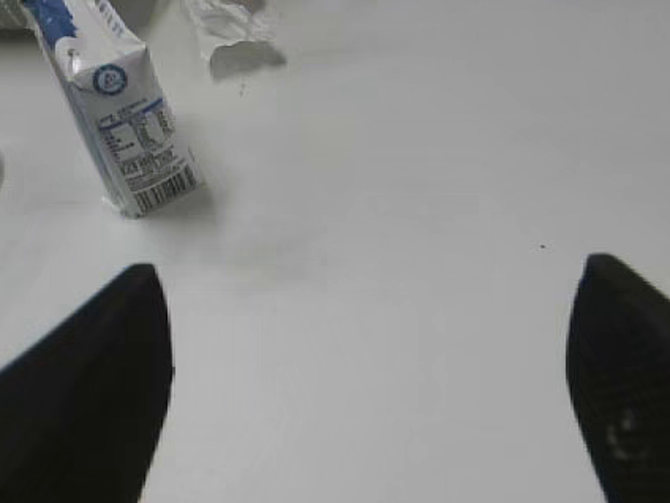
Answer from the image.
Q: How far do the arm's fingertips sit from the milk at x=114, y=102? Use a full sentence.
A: The separation between the fingertips and the milk at x=114, y=102 measures 0.262 meters.
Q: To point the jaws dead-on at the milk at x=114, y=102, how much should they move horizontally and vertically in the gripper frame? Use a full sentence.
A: The sideways and vertical offset from the gripper's axis to the milk at x=114, y=102 is 0.112 meters left and 0.047 meters down.
